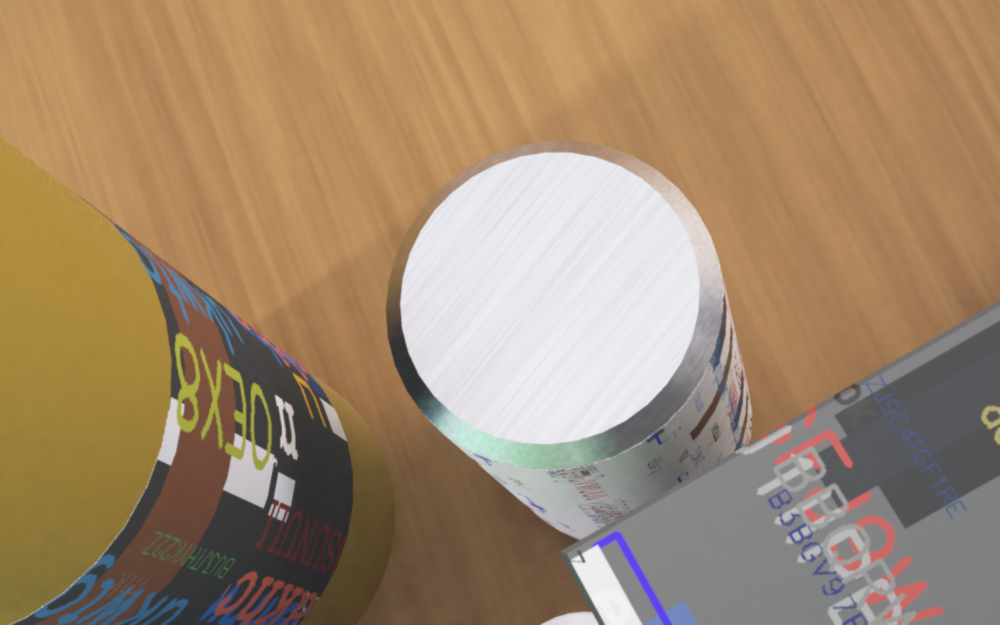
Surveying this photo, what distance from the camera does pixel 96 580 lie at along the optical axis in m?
0.29

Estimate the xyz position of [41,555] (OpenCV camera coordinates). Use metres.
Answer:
(-0.074, 0.039, 0.266)

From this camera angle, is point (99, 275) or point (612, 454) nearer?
point (99, 275)

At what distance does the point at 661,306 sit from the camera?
310 millimetres

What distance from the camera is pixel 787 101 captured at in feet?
1.46

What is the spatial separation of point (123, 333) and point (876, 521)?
13.1 centimetres

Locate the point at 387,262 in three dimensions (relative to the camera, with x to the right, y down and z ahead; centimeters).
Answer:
(-3.1, -1.4, 45.6)

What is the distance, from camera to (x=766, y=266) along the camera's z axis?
43.4 cm

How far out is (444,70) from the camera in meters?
0.47

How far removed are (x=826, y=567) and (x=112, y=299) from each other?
0.424 feet

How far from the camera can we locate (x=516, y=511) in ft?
1.41

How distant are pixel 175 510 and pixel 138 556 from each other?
10 millimetres

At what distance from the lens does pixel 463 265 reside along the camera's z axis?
0.32 meters

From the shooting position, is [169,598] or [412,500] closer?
[169,598]

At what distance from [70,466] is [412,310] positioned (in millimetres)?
83

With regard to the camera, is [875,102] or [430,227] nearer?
[430,227]

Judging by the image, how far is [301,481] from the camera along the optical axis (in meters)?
0.36
